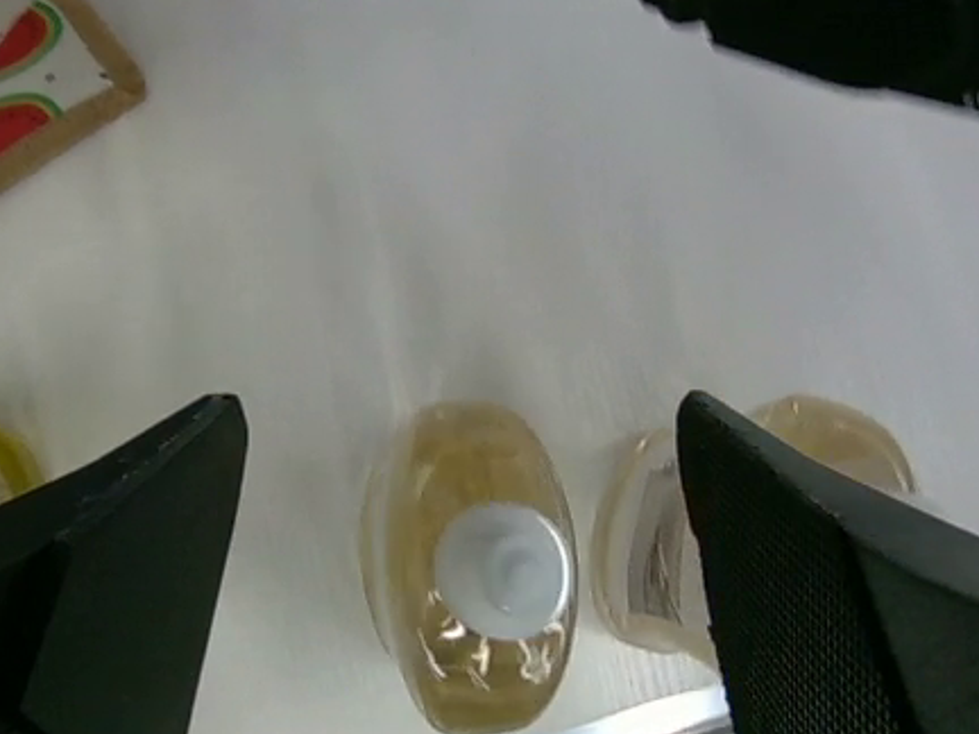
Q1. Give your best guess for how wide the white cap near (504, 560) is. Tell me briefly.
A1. 1.3 inches wide.

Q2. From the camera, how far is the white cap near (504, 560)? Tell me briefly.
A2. It's 7.6 inches away.

